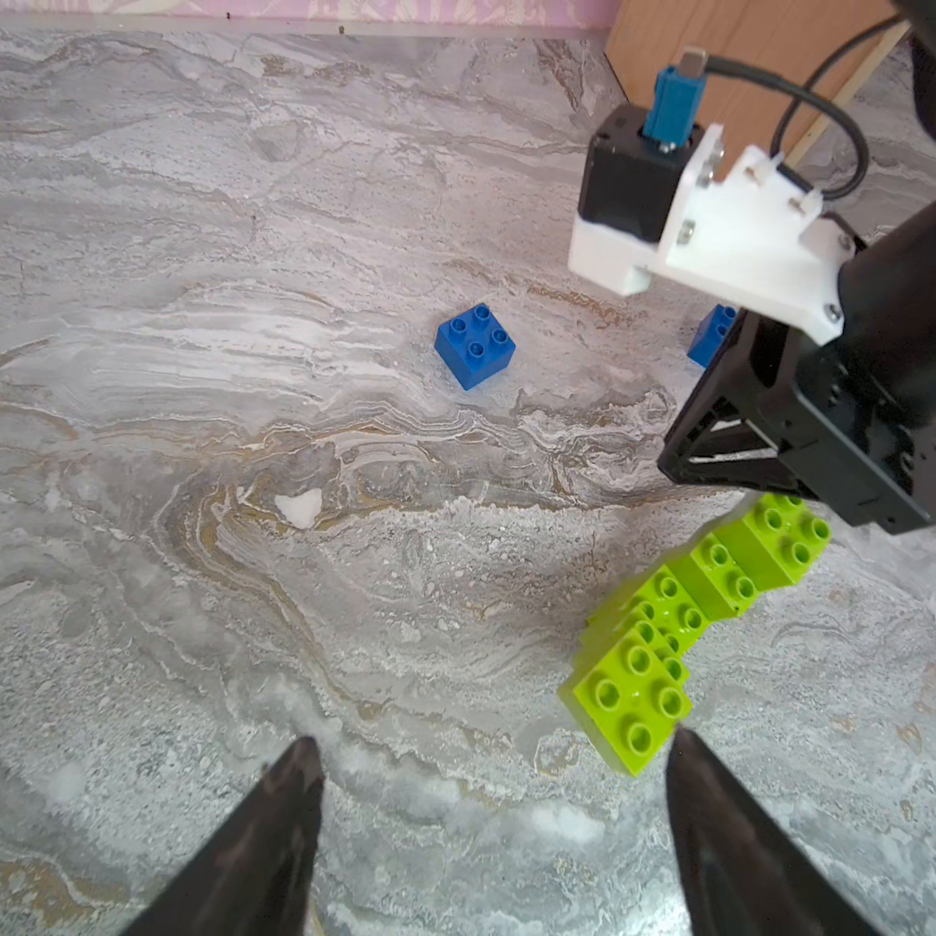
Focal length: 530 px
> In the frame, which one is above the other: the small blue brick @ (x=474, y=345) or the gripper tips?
the small blue brick @ (x=474, y=345)
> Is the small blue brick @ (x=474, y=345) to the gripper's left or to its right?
left
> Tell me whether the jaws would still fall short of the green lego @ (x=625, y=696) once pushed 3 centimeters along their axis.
yep
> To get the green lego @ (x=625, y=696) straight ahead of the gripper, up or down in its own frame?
down
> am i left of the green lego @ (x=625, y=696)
yep
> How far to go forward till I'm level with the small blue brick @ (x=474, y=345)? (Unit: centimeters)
21.3 centimeters
